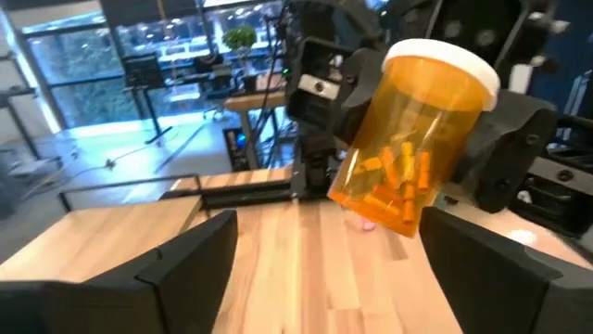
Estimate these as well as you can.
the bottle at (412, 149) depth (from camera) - 0.106m
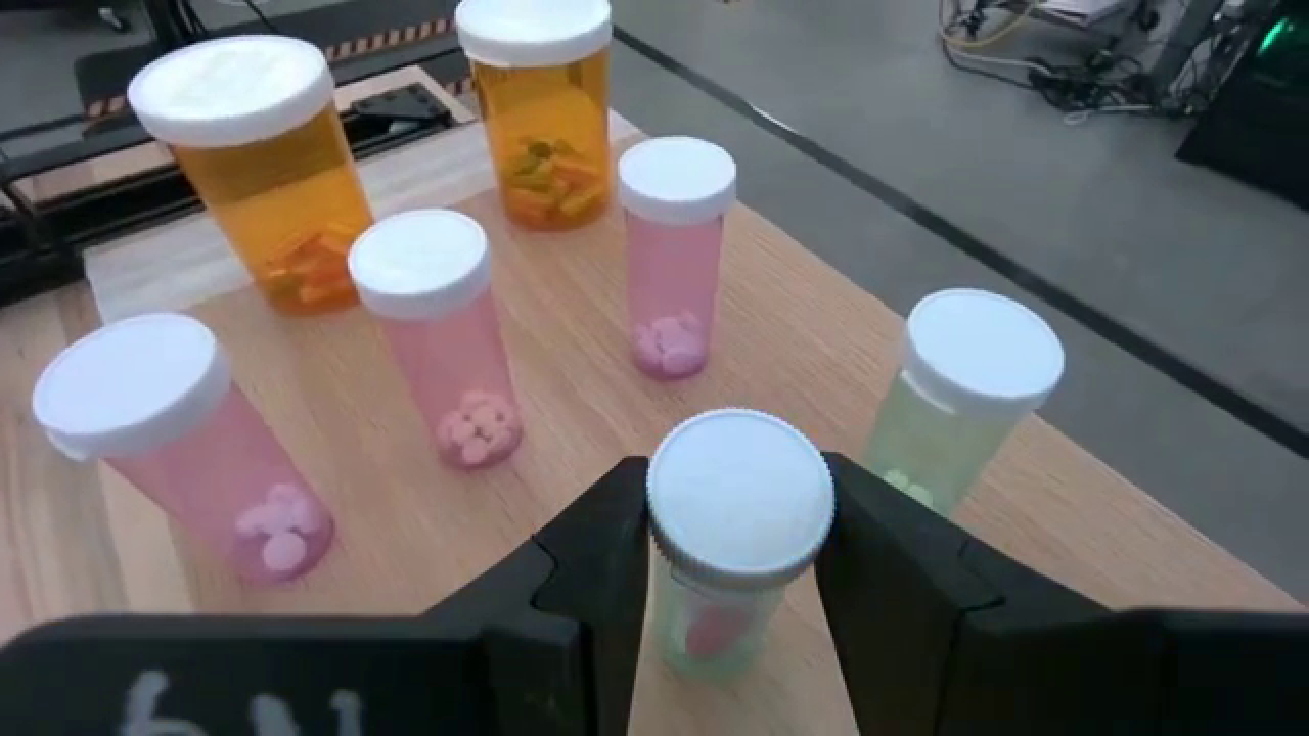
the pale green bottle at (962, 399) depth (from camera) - 0.109m
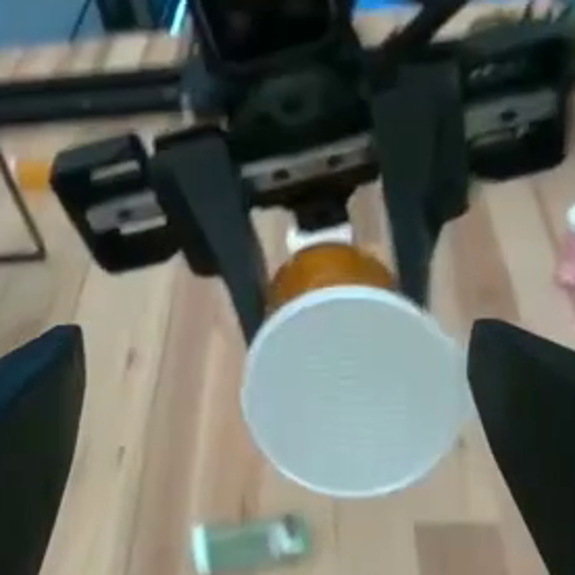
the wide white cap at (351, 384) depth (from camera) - 0.137m
